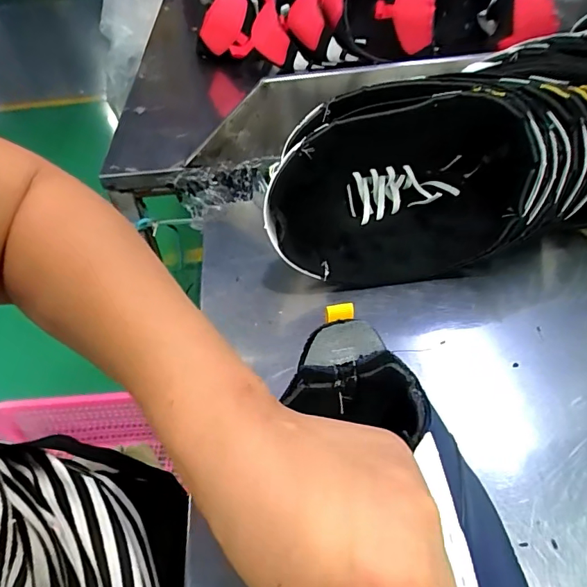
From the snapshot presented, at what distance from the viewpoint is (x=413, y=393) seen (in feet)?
0.85

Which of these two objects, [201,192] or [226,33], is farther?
[226,33]

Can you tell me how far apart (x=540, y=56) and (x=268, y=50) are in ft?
1.42

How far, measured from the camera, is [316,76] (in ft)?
1.56

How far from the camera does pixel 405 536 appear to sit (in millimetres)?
158

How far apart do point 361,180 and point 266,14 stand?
454 millimetres

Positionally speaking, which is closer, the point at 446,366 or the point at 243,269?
the point at 243,269

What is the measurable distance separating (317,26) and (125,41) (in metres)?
1.41

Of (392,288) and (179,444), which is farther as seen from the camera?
(392,288)

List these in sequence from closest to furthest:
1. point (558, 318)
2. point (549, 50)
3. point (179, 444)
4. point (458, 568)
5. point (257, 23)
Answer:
point (179, 444) < point (458, 568) < point (549, 50) < point (558, 318) < point (257, 23)

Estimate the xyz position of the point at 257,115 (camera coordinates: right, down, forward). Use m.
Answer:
(-0.039, -0.195, 0.510)

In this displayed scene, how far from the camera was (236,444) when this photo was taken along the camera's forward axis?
0.567 feet

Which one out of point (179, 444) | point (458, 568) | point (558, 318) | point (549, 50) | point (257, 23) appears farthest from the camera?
point (257, 23)

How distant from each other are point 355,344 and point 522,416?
38.1cm

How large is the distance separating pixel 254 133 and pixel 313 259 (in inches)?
8.25

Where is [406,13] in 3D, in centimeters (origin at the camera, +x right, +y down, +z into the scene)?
(15.3, -38.1, 63.3)

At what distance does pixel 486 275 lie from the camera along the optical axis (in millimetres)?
419

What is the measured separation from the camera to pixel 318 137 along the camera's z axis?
362 mm

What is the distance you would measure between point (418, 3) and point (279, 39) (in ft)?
0.67

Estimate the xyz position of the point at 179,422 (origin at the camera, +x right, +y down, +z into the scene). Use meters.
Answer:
(-0.044, 0.049, 0.178)

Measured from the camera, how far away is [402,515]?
0.534ft

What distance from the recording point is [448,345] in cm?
52.4

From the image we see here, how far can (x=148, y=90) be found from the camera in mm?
926
